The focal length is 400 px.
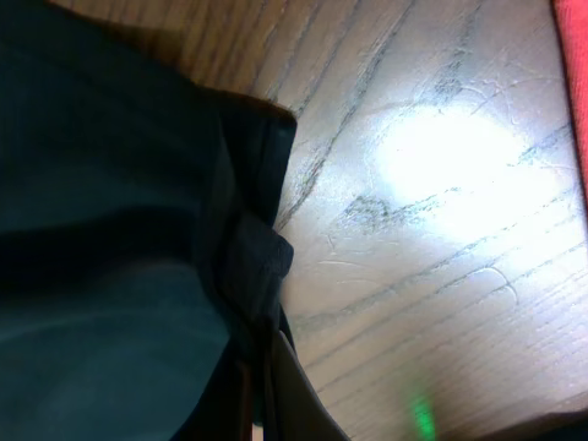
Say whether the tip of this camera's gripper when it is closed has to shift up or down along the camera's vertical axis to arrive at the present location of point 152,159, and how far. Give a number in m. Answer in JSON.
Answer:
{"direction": "up", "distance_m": 0.056}

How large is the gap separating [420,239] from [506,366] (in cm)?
10.5

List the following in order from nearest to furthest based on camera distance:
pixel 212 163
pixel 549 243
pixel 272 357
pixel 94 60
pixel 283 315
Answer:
pixel 272 357, pixel 94 60, pixel 212 163, pixel 549 243, pixel 283 315

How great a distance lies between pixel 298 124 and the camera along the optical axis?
0.130 m

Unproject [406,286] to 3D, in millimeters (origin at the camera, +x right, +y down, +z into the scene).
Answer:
(48, 28, 177)

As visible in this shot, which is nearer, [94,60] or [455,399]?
[94,60]

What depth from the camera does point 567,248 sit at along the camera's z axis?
6.45 inches

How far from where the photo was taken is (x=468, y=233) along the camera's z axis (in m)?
0.159

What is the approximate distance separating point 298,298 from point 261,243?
0.043 metres

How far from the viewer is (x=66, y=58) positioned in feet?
0.370

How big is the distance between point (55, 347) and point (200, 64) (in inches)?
6.24

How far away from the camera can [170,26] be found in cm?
11.0

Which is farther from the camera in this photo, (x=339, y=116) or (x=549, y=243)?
(x=549, y=243)

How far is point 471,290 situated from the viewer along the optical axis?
0.588 ft

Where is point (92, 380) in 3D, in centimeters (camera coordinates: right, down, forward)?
(-11.1, 8.8, 20.8)

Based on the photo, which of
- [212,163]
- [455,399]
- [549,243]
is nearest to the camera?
[212,163]

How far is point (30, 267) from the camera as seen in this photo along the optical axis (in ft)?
0.514

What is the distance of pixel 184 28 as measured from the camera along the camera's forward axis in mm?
111

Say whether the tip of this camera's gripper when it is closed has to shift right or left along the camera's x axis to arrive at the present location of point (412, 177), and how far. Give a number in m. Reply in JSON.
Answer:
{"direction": "right", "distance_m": 0.050}

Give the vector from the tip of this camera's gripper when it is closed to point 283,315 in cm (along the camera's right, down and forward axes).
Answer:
(0.4, 1.0, 9.4)

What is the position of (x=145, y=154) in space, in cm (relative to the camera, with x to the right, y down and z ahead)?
(-5.1, -2.3, 13.3)

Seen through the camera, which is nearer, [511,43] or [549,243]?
[511,43]

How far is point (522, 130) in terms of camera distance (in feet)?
0.436

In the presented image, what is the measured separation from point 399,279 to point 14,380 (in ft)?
0.688

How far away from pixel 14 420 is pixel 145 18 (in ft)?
0.835

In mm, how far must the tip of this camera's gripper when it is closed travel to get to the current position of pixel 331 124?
78

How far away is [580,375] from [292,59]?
21.9 cm
